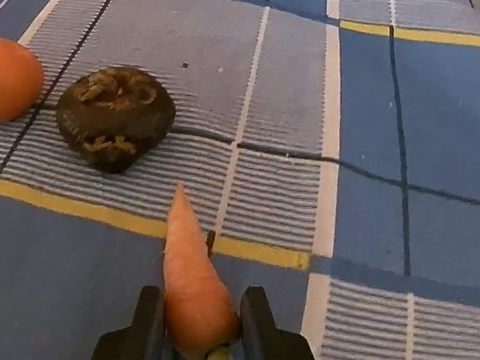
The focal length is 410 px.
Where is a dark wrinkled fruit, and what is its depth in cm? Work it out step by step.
Position in the image: (115, 113)
Endpoints: (72, 148), (155, 79)
Size in the image = √((155 - 72)² + (148 - 79)²) = 108 px
True size ≈ 4.3 cm
Depth = focal length · true size / size in the image = 410 · 4.3 / 108 = 16.3 cm
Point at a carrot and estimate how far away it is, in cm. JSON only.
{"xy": [201, 318], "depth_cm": 11.6}
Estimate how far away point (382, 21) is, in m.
0.216
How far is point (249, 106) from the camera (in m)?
0.183
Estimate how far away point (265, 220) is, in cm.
15.2
